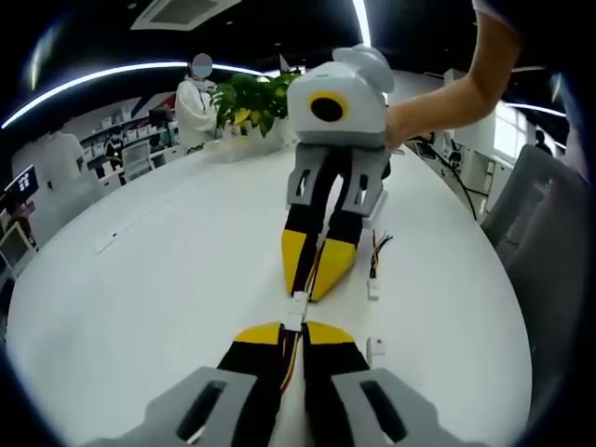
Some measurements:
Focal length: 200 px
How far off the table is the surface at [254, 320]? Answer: 0.0 inches
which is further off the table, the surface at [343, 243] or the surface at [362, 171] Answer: the surface at [362, 171]
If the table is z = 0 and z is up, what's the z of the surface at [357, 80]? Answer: 6.1 inches
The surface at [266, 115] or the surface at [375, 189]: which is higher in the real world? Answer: the surface at [266, 115]
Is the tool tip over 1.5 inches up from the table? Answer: no
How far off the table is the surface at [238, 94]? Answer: 9.0 inches
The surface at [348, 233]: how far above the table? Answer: 1.8 inches
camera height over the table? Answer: 5.0 inches
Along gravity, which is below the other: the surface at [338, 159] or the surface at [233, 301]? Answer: the surface at [233, 301]
